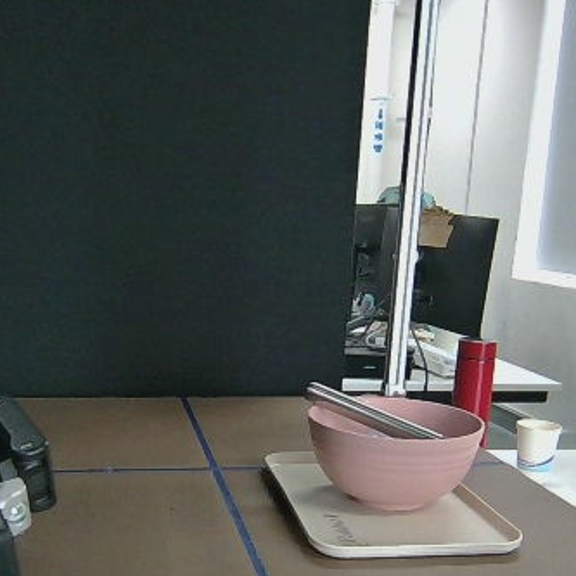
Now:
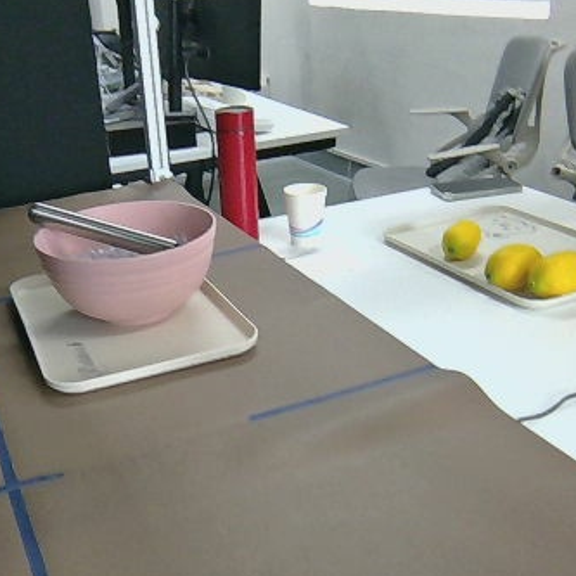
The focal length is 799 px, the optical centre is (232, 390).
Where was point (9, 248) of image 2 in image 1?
[256, 428]
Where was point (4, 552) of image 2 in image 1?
out of view
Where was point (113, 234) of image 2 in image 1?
[380, 420]
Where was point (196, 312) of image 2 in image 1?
[450, 509]
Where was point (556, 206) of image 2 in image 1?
out of view
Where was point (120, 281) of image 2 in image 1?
[391, 460]
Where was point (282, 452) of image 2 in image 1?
out of view
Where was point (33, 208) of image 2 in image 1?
[309, 387]
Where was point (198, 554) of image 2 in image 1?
out of view
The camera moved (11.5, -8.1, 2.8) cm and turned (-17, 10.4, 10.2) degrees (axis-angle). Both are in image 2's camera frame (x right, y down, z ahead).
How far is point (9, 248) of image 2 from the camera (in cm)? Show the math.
Match in image 1: (256, 428)
Lens distortion: small
Corrected for the turn = (256, 428) rotated by (17, -10.4, -10.2) degrees = (93, 195)
Disparity in x = 93 - 9 = 84 px
Pixels from centre = 93 - 232 = -139 px
Depth = (focal length × move right - pixels from centre × move ahead) / disparity = (799 × 11.5 - (-139) × 2.8) / 84 = (9188.5 - (-389.2)) / 84 = 9577.7 / 84 = 114.0 cm
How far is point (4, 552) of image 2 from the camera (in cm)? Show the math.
Match in image 1: out of view, so can't triangulate
Depth ≈ 56.7 cm
